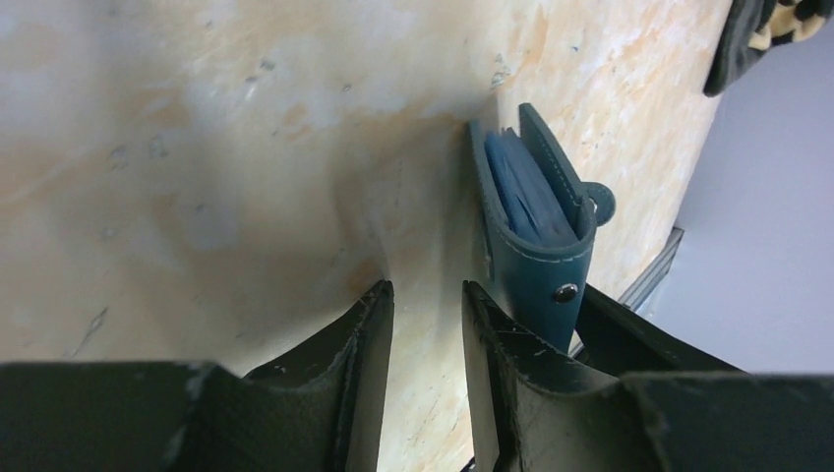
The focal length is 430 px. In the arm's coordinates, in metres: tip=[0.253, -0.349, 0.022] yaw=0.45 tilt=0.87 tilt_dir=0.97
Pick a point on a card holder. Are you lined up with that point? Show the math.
Card holder: pixel (537, 272)
Going straight down, the gripper lands at: (400, 277)
Error right in the image: about -0.003 m
Error up in the image: about 0.028 m
Image right, in the arm's axes = (cos(yaw), sin(yaw)) = (cos(0.45), sin(0.45)) = (0.900, 0.435)
Image up, in the arm's axes = (-sin(yaw), cos(yaw)) = (-0.435, 0.900)
Move = error right * image right + error up * image up = -0.003 * (0.900, 0.435) + 0.028 * (-0.435, 0.900) = (-0.015, 0.024) m
Target = tip + move = (0.253, -0.349) + (-0.015, 0.024) = (0.238, -0.325) m
Distance to move = sqrt((-0.015)^2 + 0.024^2) = 0.028 m
Lined up (within 0.02 m)? 0.028 >= 0.02, so no
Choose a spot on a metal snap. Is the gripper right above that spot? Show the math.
Metal snap: pixel (565, 292)
Going straight down, the gripper lands at: (400, 277)
Error right in the image: about 0.002 m
Error up in the image: about 0.022 m, after correcting for the viewing angle (in raw pixels, the point is below the landing spot)
Image right, in the arm's axes = (cos(yaw), sin(yaw)) = (cos(0.45), sin(0.45)) = (0.900, 0.435)
Image up, in the arm's axes = (-sin(yaw), cos(yaw)) = (-0.435, 0.900)
Move = error right * image right + error up * image up = 0.002 * (0.900, 0.435) + 0.022 * (-0.435, 0.900) = (-0.008, 0.021) m
Target = tip + move = (0.253, -0.349) + (-0.008, 0.021) = (0.245, -0.328) m
Distance to move = sqrt((-0.008)^2 + 0.021^2) = 0.022 m
Lined up (within 0.02 m)? 0.022 >= 0.02, so no
